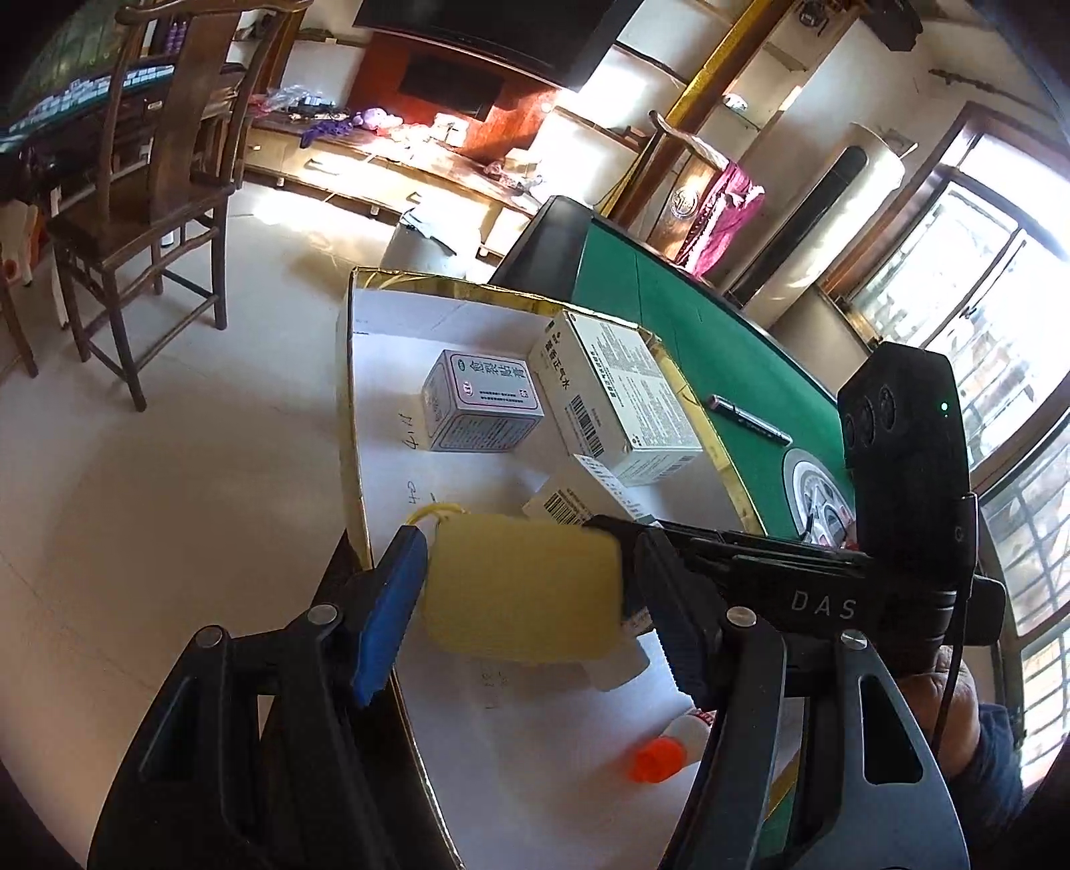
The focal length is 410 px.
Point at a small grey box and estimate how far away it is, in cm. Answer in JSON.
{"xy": [481, 403], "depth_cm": 17.6}
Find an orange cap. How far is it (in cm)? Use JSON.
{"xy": [663, 756], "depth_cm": 13.2}
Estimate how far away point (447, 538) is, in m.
0.111
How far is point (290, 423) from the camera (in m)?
0.972
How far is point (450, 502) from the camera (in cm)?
18.0
